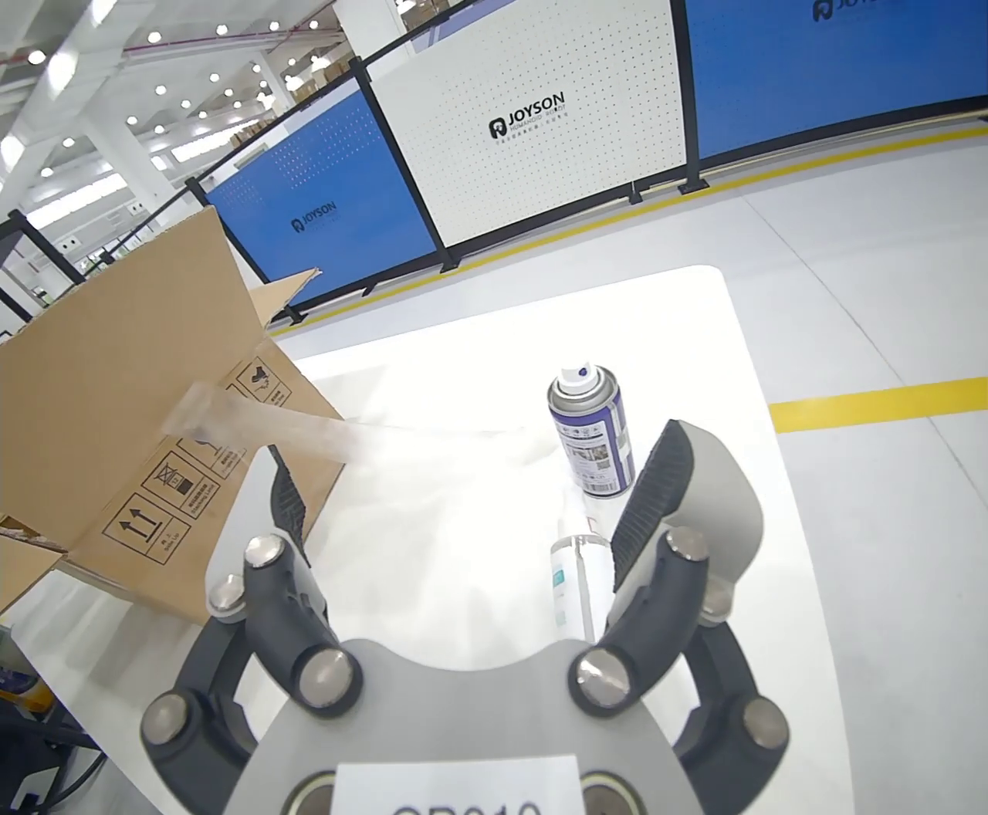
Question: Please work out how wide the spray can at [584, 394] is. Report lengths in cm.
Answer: 4.0 cm

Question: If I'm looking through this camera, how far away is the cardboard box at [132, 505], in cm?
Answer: 25.6 cm

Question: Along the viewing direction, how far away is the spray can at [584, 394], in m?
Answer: 0.213 m

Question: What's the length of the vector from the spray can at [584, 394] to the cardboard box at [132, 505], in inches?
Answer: 12.5 in

